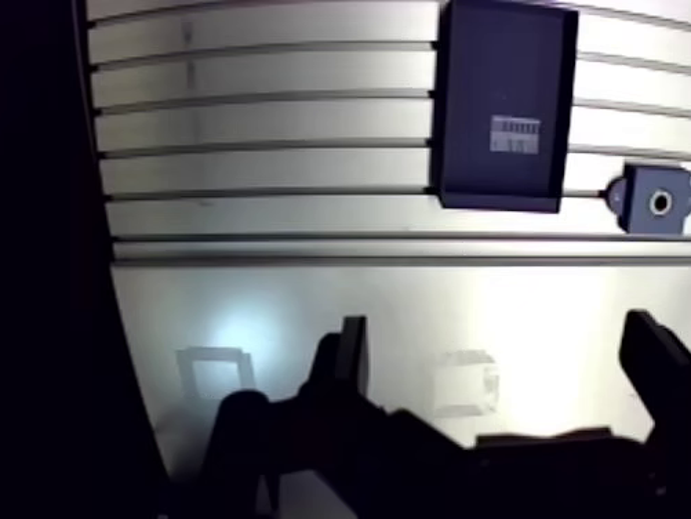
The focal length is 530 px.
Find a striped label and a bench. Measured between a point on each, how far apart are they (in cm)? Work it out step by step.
Striped label: at (517, 135), depth ≈ 51.9 cm
Bench: at (306, 151), depth ≈ 52.6 cm
Offset in the image plane ≈ 21.5 cm
Depth offset = 52.6 - 51.9 = 0.7 cm
Straight-line distance = √(offset in the image plane² + depth offset²) = √(21.5² + 0.7²) = 21.5 cm
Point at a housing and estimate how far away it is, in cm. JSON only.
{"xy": [661, 202], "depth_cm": 54.2}
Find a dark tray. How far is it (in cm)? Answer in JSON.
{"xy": [505, 57], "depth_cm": 48.9}
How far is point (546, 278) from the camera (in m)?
0.579
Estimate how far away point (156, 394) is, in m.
0.619
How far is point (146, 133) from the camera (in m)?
0.508
